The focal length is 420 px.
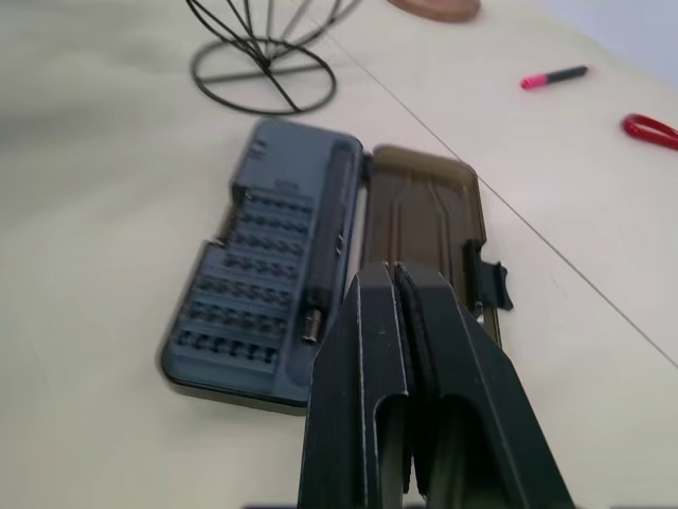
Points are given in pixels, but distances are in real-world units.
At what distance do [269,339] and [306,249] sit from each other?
2.28 inches

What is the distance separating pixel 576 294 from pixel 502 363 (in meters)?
0.249

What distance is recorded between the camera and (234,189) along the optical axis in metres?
0.261

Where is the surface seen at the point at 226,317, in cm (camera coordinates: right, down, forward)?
(-5.4, 3.1, 20.3)

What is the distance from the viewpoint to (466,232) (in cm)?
28.4

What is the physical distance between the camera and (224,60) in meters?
0.382

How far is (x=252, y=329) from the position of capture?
201mm

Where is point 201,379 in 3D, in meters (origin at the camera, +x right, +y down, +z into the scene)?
(-0.059, 0.055, 0.183)

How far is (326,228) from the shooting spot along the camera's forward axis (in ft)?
0.804

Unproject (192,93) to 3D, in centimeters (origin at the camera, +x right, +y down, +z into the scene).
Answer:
(-11.8, -13.1, 34.1)

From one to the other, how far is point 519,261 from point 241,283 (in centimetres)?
18.7

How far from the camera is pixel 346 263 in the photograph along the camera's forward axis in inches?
9.72

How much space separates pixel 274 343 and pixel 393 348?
14.1cm

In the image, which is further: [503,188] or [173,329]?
[503,188]

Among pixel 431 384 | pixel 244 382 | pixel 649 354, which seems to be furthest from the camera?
pixel 649 354

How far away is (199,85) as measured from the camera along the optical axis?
0.348 meters

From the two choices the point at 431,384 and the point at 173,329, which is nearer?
the point at 431,384

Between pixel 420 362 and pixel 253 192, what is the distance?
8.46 inches

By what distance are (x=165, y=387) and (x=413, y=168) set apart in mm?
231

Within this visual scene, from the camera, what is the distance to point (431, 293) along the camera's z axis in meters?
0.074

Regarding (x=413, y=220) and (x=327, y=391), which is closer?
(x=327, y=391)

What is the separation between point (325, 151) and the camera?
0.983 ft

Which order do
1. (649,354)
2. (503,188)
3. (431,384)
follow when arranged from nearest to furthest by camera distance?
(431,384)
(649,354)
(503,188)
